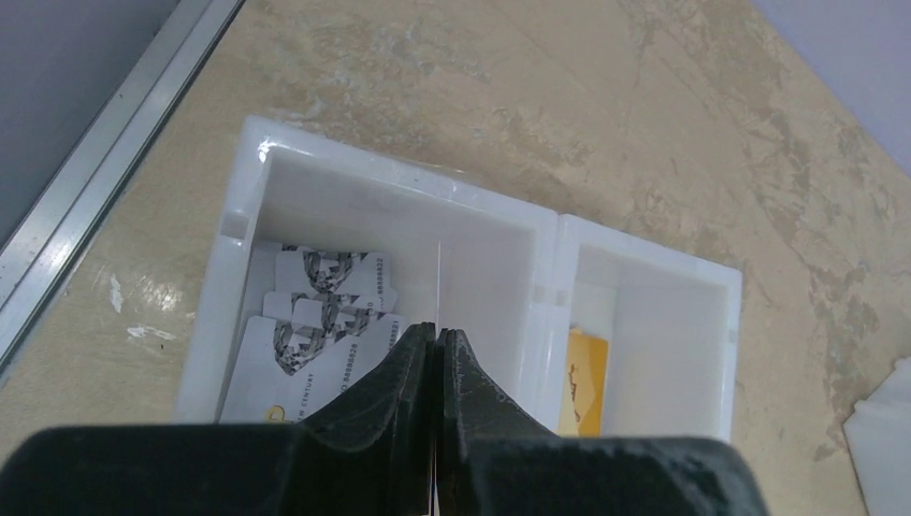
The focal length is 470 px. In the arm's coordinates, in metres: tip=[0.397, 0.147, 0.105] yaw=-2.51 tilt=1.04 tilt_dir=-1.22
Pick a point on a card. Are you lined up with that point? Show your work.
Card: at (314, 273)
Spot straight below the gripper: (368, 331)
Offset right in the image ≈ -0.027 m
Offset up in the image ≈ 0.027 m
Image right, in the arm's axes = (cos(yaw), sin(yaw)) = (cos(-2.51), sin(-2.51)) = (-0.807, -0.590)
Image up, in the arm's axes = (-sin(yaw), cos(yaw)) = (0.590, -0.807)
Move = offset right · image right + offset up · image up = -0.027 · (-0.807, -0.590) + 0.027 · (0.590, -0.807) = (0.038, -0.006) m
Goal = tip + move = (0.397, 0.147) + (0.038, -0.006) = (0.435, 0.141) m
Length of the move = √(0.038² + (-0.006)²) = 0.038 m
Lined up (within 0.02 m)? 0.038 ≥ 0.02, so no
